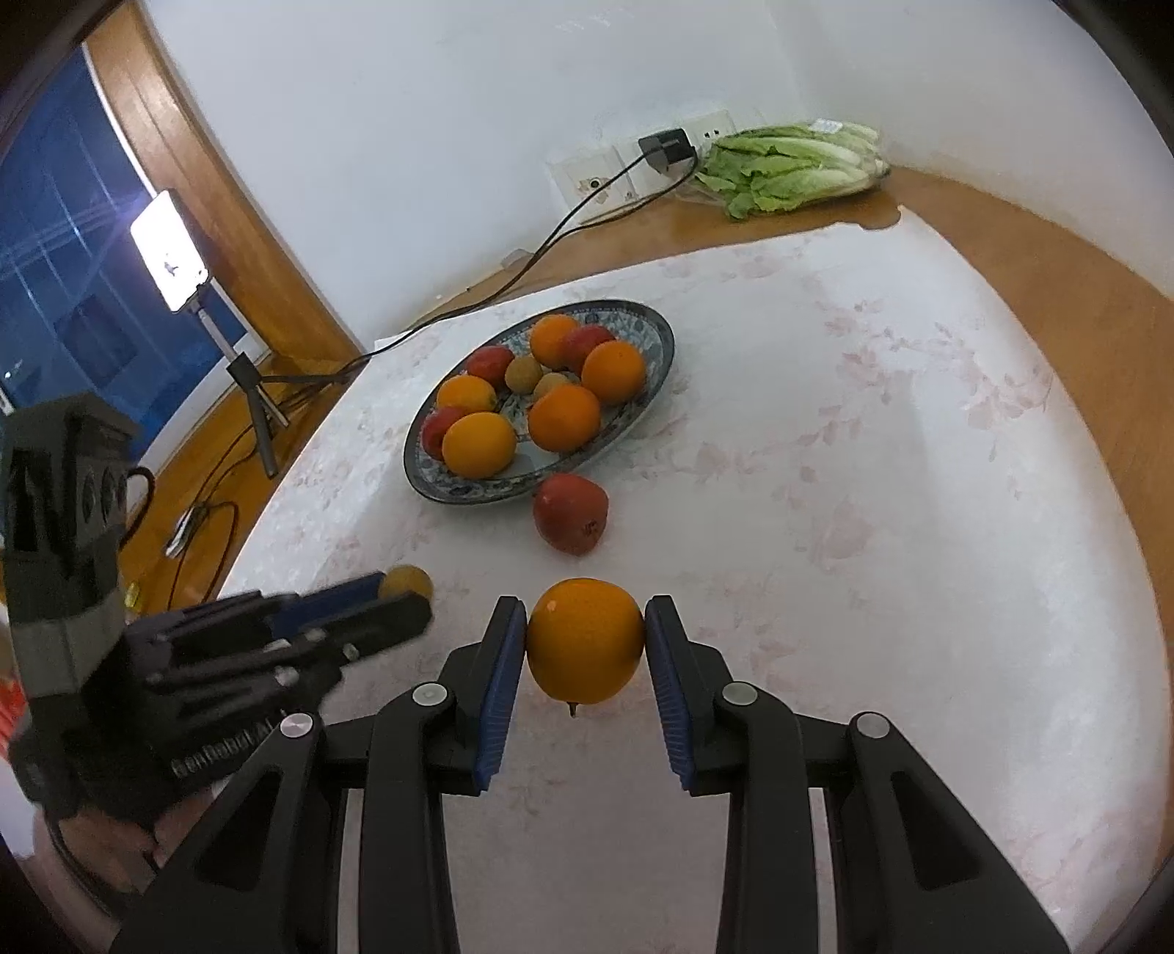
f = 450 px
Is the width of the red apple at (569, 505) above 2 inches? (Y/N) N
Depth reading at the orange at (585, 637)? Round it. The depth of the orange at (585, 637) is 4 inches.
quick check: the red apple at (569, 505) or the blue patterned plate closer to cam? When the red apple at (569, 505) and the blue patterned plate are compared by distance to the camera, the closer is the red apple.
